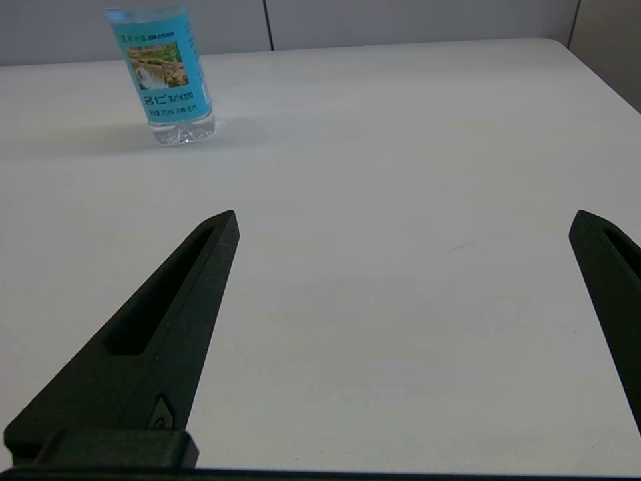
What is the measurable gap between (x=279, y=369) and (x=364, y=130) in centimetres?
24.3

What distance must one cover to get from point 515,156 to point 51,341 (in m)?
0.331

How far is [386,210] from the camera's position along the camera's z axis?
0.295m

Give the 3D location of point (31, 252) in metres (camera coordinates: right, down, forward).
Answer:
(-0.193, 0.008, 0.309)

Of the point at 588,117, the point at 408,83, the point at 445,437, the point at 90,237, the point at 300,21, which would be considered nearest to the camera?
the point at 445,437

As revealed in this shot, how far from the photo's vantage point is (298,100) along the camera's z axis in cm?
45.0

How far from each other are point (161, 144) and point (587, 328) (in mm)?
371

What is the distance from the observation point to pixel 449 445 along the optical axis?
0.173m

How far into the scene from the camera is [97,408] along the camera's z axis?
7.0 centimetres

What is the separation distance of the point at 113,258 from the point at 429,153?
24.2 centimetres

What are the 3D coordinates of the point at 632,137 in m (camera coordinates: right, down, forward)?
(0.257, -0.085, 0.330)

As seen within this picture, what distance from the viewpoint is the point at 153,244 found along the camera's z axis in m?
0.300

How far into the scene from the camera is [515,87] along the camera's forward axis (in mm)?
421

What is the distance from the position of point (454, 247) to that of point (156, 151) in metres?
0.281

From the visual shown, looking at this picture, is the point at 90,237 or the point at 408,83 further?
the point at 408,83

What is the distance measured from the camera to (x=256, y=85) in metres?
0.490

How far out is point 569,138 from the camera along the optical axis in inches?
13.30

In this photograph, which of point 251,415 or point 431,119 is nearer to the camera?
point 251,415

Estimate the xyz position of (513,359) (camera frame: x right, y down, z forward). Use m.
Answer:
(0.092, 0.057, 0.198)

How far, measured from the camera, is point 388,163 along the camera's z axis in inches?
13.38

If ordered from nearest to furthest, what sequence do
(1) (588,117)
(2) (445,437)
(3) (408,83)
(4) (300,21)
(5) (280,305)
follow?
(2) (445,437) → (5) (280,305) → (1) (588,117) → (3) (408,83) → (4) (300,21)

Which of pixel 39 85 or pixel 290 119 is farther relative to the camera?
pixel 39 85

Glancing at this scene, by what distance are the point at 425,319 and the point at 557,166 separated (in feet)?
0.595
